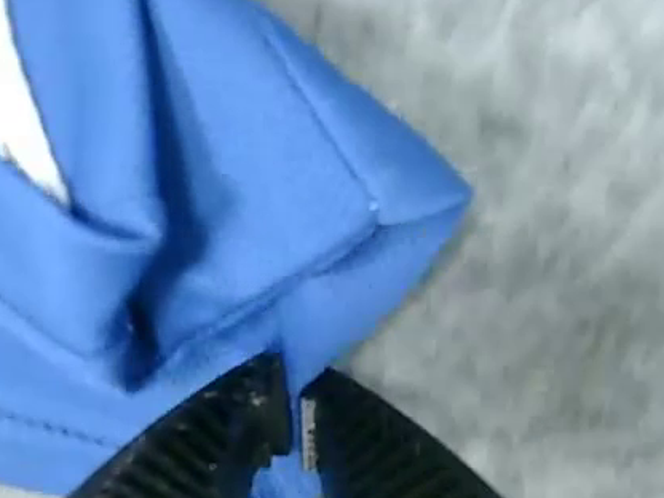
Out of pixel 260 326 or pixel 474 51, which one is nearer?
pixel 474 51

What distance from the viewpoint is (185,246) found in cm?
11.2

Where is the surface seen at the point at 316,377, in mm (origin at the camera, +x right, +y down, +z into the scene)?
(-3, 22, 123)

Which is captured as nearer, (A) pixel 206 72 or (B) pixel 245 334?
(A) pixel 206 72

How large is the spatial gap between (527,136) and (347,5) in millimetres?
31

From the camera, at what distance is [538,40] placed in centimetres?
9.7

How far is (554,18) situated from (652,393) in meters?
0.065

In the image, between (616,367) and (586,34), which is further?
(616,367)

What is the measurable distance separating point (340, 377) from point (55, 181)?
5.5 cm

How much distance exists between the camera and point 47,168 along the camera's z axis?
0.351 ft

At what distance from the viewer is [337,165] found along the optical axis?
0.323 ft

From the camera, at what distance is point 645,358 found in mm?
118

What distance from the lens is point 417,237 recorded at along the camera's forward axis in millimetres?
106

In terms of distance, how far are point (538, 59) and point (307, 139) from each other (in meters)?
0.033

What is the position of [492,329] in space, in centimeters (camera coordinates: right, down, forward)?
(2.6, 1.3, 11.8)

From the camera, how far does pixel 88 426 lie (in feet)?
0.429

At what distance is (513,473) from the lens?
131 mm

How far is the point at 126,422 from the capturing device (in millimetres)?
130

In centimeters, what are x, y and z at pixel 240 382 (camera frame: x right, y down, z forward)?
(-1.5, 2.2, 11.9)

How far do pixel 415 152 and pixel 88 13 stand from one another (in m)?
0.046

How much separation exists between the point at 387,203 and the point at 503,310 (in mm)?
31
